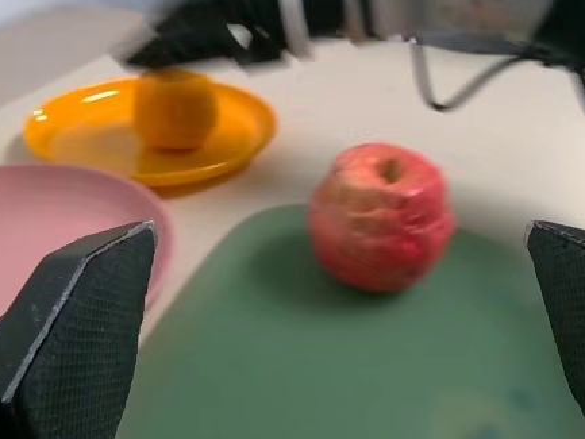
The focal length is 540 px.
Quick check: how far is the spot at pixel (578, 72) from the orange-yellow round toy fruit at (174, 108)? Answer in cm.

26.6 cm

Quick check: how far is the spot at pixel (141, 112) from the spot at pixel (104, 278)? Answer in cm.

33.1 cm

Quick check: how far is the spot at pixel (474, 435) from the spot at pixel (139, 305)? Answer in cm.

17.8 cm

